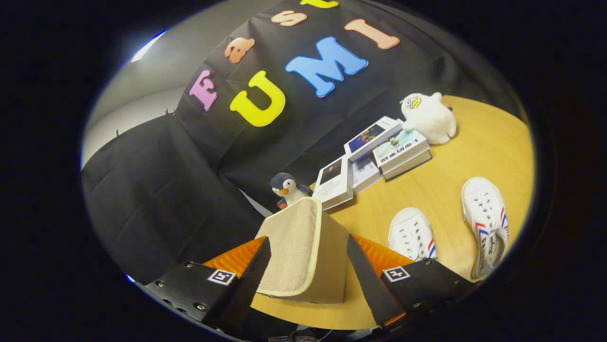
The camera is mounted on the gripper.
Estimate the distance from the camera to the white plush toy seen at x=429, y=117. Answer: 31.6 cm
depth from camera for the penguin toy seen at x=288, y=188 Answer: 60.3 cm
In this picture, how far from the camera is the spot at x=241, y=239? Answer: 90.0 cm
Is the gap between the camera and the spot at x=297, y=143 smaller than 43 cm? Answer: no
